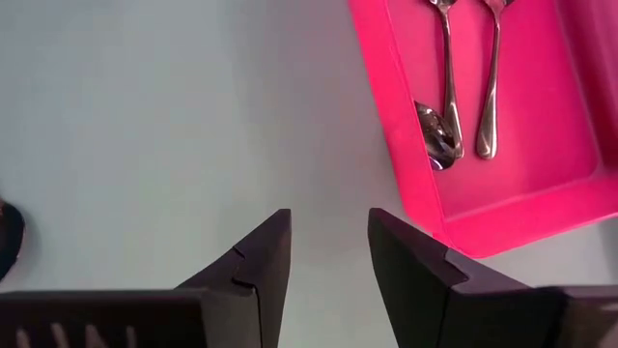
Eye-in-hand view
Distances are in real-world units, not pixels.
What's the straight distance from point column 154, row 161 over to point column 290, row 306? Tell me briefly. About 14.4 centimetres apart.
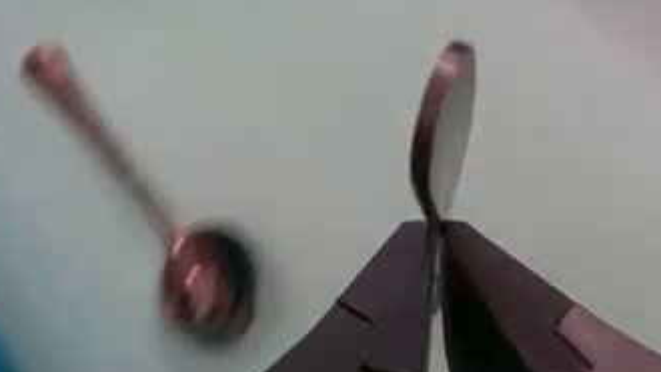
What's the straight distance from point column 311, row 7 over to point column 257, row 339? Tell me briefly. About 13.6 centimetres apart.
